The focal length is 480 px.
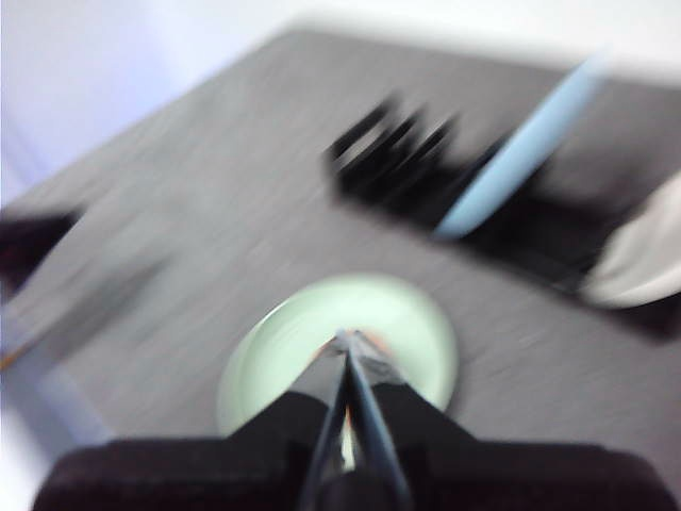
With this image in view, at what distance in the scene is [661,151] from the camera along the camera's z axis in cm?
58.4

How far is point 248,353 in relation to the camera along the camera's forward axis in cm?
48.9

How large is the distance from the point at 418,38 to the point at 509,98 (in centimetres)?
26.9

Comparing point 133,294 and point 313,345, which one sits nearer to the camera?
point 313,345

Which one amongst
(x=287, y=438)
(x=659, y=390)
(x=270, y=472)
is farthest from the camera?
(x=659, y=390)

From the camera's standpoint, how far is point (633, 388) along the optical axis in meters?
0.399

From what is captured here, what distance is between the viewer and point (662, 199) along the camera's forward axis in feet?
1.520

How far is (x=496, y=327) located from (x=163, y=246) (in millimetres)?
425

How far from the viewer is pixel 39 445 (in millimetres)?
459

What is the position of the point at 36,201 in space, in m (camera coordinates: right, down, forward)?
(-0.484, -0.081, 0.747)

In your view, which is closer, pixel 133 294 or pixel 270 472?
pixel 270 472

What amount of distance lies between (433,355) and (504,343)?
0.071 meters

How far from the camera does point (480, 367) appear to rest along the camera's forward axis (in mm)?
437

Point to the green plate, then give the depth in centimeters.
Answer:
(309, 340), 48.6 centimeters

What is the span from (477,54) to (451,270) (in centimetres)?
48.3

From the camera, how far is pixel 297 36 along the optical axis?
1.016 m

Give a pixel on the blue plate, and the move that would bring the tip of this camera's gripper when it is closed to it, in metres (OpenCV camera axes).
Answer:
(521,149), offset (0.137, -0.109, 0.247)

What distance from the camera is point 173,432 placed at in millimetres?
441

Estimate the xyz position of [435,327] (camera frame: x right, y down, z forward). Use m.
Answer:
(0.081, 0.068, 0.446)

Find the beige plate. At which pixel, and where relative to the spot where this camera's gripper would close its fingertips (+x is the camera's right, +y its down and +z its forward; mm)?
[638,261], offset (253, -19, 287)
